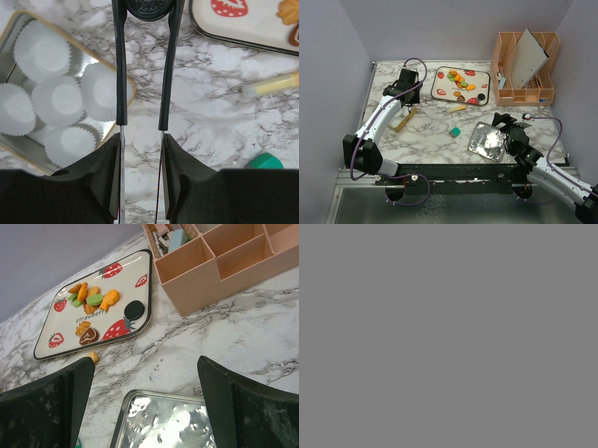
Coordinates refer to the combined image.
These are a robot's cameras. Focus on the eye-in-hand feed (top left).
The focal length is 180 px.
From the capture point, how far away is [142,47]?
0.288 meters

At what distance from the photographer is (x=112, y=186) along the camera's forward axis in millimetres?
101

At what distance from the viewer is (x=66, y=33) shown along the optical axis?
0.925 feet

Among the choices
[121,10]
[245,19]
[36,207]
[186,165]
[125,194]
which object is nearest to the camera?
[36,207]

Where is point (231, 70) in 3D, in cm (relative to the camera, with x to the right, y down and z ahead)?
(13.0, -7.2, 29.7)

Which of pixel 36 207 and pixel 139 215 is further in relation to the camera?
pixel 139 215

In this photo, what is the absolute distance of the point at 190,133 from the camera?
316mm

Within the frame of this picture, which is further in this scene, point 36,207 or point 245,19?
point 245,19

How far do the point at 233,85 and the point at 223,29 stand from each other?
3.50 inches

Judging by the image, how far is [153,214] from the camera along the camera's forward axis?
1.140ft

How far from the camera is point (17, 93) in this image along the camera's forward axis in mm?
292

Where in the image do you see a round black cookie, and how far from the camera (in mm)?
[150, 8], 123 mm

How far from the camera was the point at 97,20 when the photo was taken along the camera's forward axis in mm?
280

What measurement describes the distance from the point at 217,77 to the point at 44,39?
275mm

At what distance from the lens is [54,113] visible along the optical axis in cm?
30.5

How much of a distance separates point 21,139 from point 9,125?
0.094 feet

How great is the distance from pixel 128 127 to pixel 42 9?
22.5 centimetres

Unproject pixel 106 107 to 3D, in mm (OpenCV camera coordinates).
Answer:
(-72, -10, 296)
